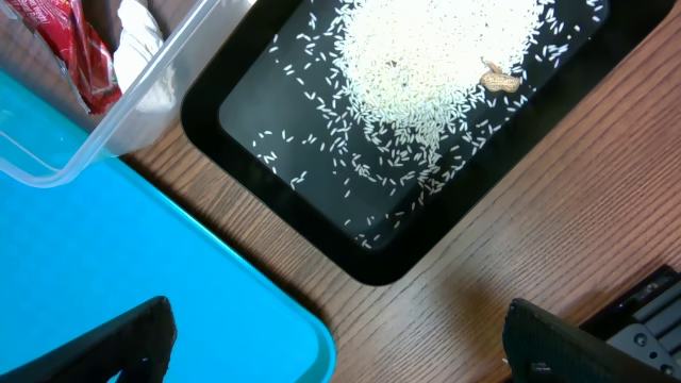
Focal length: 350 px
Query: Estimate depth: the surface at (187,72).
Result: Approx. 19.4 cm
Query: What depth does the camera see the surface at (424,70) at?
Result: Approx. 24.1 cm
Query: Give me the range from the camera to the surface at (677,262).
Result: Approx. 27.9 cm
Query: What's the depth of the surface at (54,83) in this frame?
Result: Approx. 24.6 cm
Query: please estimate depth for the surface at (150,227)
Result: Approx. 27.2 cm
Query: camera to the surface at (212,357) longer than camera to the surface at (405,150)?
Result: Yep
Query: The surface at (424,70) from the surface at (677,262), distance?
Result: Approx. 26.2 cm
